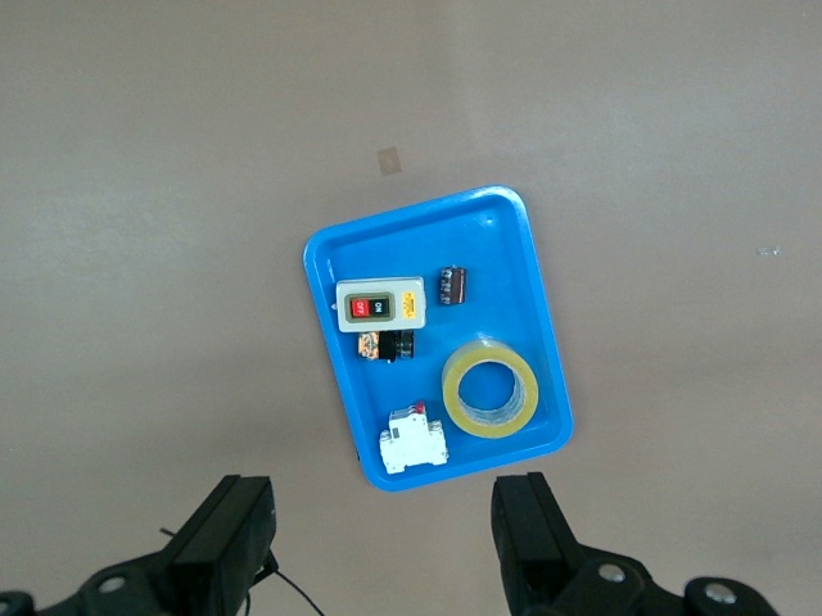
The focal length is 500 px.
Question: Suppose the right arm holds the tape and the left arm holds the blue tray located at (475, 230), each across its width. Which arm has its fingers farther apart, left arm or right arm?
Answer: left arm

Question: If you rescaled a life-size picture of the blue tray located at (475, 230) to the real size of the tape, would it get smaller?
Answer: yes

